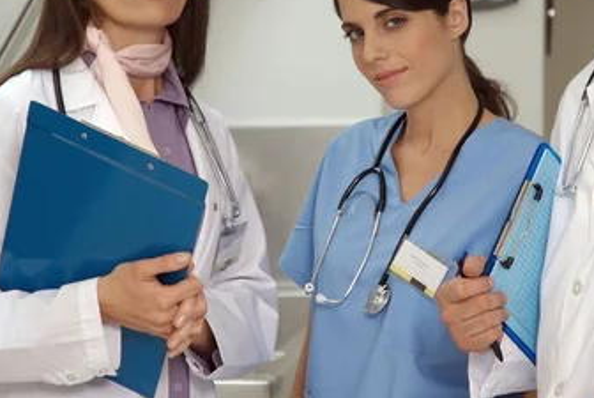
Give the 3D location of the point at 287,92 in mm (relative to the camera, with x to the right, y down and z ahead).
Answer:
(-35, -383, 4739)

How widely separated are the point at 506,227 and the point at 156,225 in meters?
0.46

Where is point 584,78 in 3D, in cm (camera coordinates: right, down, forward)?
(41, -17, 184)

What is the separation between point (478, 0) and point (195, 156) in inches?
116

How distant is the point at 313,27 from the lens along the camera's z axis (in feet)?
15.5

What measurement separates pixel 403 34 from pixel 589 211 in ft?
1.45

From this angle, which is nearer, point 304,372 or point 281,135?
point 304,372

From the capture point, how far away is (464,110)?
6.53ft

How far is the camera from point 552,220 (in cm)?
174

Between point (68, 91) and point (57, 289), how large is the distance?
287 millimetres

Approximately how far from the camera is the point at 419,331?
1.85 metres

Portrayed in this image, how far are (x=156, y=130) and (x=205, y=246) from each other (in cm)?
19

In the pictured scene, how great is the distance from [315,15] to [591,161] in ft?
10.3

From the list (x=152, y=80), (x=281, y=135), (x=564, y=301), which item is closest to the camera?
(x=564, y=301)

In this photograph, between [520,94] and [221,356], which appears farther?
[520,94]

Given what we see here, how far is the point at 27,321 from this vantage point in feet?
5.48

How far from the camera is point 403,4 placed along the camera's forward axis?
1.92 m

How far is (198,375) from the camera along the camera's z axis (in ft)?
6.17

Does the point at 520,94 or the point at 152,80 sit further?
the point at 520,94

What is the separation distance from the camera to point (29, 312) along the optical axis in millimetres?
1671

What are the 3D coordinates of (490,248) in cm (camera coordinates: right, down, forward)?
(27, 7, 186)

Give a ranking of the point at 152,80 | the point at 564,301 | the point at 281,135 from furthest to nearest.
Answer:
the point at 281,135
the point at 152,80
the point at 564,301

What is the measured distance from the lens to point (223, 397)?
3.20 metres
